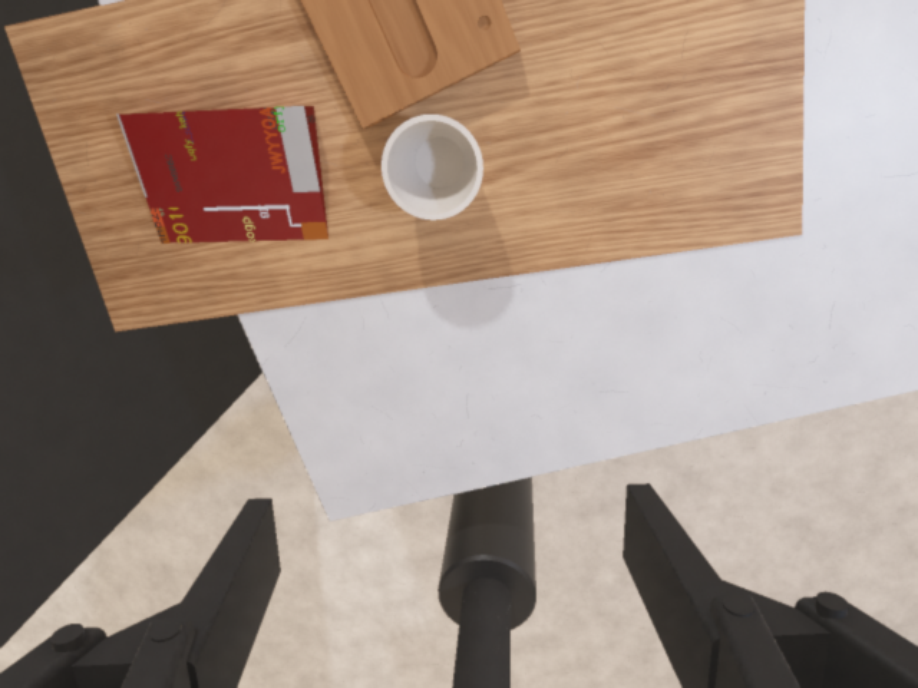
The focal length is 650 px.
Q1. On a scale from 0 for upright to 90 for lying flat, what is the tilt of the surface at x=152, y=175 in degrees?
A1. 76°

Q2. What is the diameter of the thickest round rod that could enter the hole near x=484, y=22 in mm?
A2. 9 millimetres

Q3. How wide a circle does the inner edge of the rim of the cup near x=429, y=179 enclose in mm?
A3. 60 millimetres

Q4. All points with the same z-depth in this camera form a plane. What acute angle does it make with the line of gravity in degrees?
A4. 69°

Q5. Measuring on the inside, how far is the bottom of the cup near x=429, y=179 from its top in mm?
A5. 46 millimetres

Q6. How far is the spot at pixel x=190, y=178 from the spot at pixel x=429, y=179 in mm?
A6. 179 millimetres

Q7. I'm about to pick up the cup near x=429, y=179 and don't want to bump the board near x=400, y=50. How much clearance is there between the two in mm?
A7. 16 millimetres

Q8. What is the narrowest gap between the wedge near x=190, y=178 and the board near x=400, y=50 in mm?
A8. 29 millimetres

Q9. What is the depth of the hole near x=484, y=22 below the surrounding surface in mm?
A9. 3 millimetres

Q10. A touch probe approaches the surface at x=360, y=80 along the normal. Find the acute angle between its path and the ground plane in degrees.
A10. 90°

